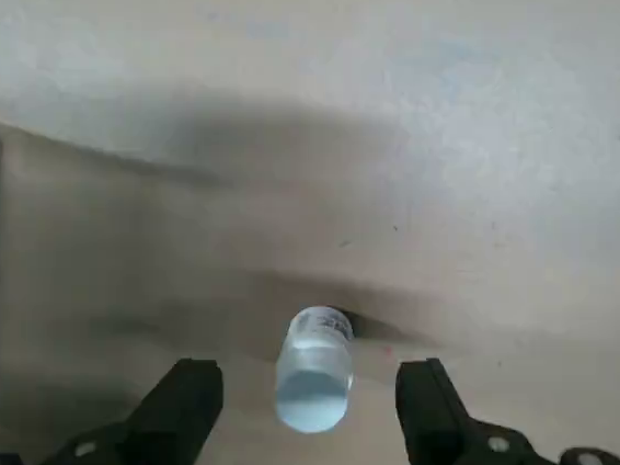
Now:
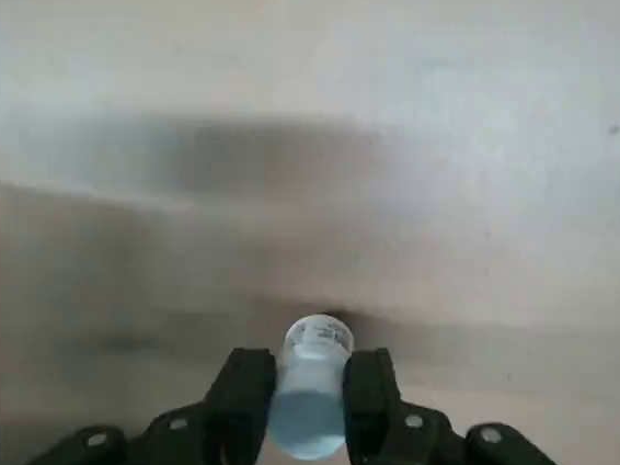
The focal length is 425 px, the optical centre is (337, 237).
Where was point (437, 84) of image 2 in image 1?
[456, 80]
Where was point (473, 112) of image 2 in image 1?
[489, 109]
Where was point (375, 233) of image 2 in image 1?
[384, 218]
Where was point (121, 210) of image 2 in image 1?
[138, 176]
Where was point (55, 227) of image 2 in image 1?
[72, 188]
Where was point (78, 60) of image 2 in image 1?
[108, 26]
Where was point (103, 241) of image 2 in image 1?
[118, 206]
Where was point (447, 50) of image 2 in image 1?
[469, 47]
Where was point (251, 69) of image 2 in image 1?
[277, 49]
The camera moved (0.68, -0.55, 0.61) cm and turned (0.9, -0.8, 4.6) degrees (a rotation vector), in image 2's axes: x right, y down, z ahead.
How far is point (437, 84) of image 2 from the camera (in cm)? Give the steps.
Same point in image 1: (456, 80)
Lens distortion: small
Without the rotation = (456, 80) rotated by (-0.9, 0.8, -4.6) degrees = (449, 78)
Parallax in x = 449 - 437 = 12 px
Pixels from centre = 449 - 337 = 112 px
Depth = (focal length * move right - pixels from centre * move ahead) / parallax = (425 * 0.68 - 112 * 0.61) / 12 = (289 - 68.32) / 12 = 220.68 / 12 = 18.4 cm
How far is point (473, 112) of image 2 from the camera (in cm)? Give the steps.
Same point in image 1: (489, 109)
Lens distortion: small
Without the rotation = (489, 109) rotated by (-0.9, 0.8, -4.6) degrees = (484, 104)
Parallax in x = 484 - 473 = 11 px
Pixels from centre = 484 - 337 = 147 px
Depth = (focal length * move right - pixels from centre * move ahead) / parallax = (425 * 0.68 - 147 * 0.61) / 11 = (289 - 89.67) / 11 = 199.33 / 11 = 18.1 cm
